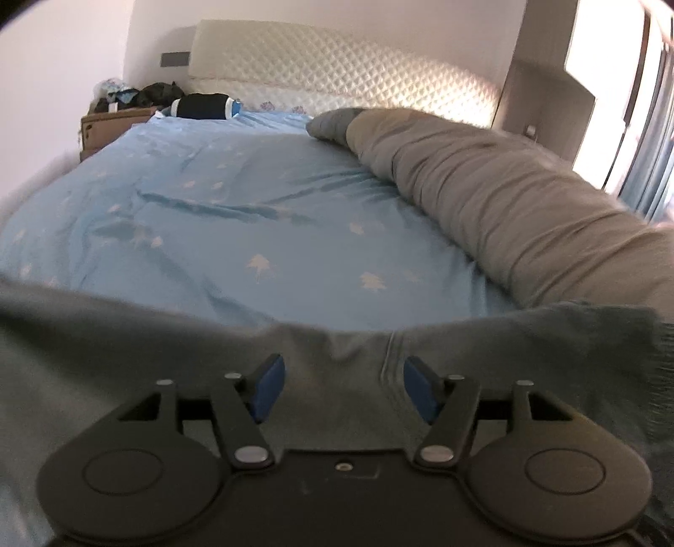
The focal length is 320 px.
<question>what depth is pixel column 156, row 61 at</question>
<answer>116.8 cm.</answer>
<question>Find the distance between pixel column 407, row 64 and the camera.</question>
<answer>131.4 cm.</answer>
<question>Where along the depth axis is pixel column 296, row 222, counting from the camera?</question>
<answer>47.9 cm.</answer>
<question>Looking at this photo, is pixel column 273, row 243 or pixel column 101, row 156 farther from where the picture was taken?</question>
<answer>Pixel column 101, row 156.</answer>
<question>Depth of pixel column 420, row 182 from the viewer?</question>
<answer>58.1 cm.</answer>
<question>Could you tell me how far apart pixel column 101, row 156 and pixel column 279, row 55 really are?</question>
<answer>106.8 cm.</answer>
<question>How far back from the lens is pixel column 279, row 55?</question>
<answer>122.9 cm.</answer>
